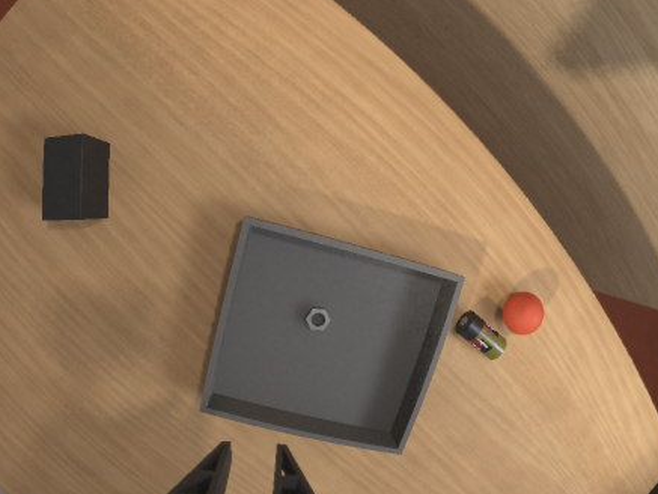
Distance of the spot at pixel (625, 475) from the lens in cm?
around 44.5 cm
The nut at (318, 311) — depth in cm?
around 36.6 cm
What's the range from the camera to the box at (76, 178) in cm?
around 29.3 cm
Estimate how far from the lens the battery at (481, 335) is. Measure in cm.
around 37.0 cm
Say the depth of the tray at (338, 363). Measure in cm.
around 38.2 cm
